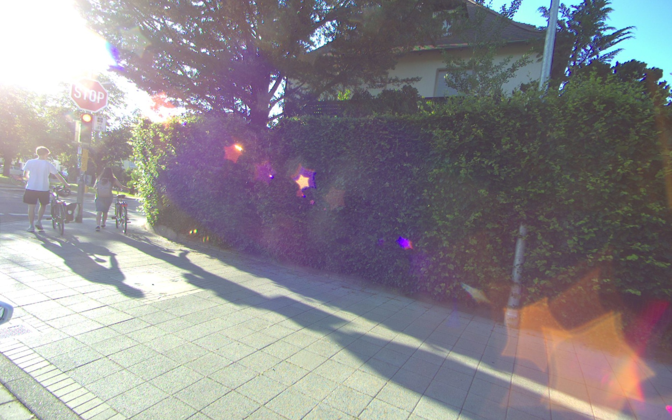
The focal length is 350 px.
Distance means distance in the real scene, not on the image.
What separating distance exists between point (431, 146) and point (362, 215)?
1.55m

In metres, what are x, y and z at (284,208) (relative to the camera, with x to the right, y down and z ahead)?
(-1.03, -0.21, 6.65)

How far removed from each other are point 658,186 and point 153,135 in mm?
9831

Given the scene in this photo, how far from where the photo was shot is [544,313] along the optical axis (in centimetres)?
462

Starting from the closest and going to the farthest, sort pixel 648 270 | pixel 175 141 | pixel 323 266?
pixel 648 270 < pixel 323 266 < pixel 175 141

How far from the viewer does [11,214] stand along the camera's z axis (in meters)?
10.9

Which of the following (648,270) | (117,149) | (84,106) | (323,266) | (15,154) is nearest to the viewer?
(648,270)

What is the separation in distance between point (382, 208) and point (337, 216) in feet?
2.81

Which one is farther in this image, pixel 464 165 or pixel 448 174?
pixel 448 174

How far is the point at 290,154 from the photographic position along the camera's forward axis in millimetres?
6502

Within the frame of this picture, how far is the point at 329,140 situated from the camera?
20.2ft

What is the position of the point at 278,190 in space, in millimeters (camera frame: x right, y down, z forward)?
(-1159, -531, 6713)

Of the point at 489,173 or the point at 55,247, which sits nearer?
the point at 489,173

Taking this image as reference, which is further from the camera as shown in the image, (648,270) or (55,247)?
(55,247)

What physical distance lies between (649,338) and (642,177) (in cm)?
197

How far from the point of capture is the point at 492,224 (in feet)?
16.1

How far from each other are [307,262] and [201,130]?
12.3ft

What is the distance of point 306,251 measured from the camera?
21.5 ft

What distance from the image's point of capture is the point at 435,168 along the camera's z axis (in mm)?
5237

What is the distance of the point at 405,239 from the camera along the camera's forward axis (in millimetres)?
5591

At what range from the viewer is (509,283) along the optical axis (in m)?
4.75

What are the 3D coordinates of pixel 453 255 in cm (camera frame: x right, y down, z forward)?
(174, 52, 519)

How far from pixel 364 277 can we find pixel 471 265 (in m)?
1.84
